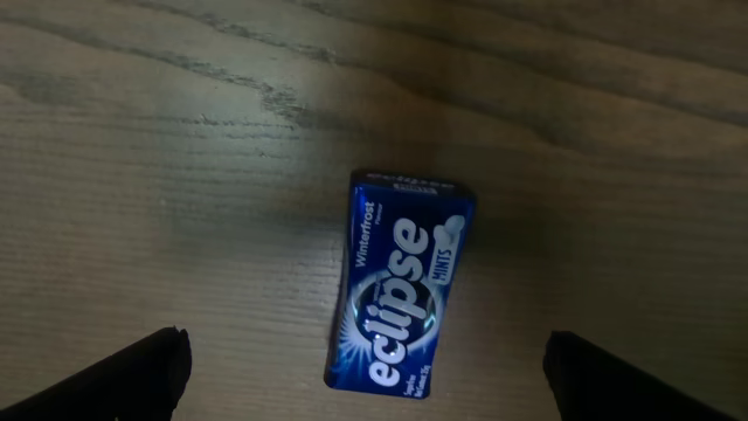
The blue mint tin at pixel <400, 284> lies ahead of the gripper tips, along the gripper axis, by 2 cm.
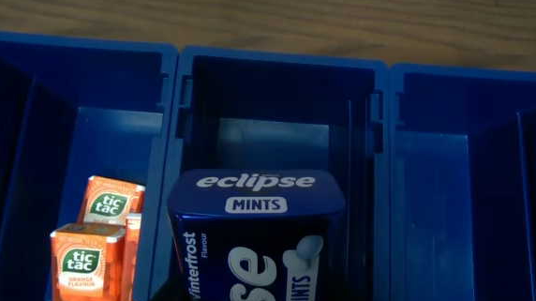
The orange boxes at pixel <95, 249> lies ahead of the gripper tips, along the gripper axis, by 5 cm.
